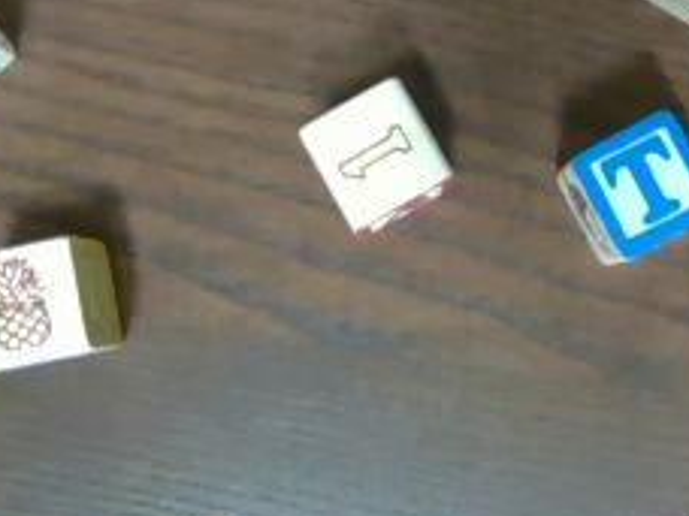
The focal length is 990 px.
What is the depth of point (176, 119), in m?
0.28
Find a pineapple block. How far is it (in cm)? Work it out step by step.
Pixel: (34, 288)
Opposite edges: (25, 244), (49, 359)
Size in the image = sqrt((49 - 25)^2 + (359 - 244)^2) = 117 px
Real size ≈ 3.0 cm
Depth = focal length * real size / size in the image = 990 * 3.0 / 117 = 25.4 cm
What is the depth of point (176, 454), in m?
0.28
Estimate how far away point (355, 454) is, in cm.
27.7
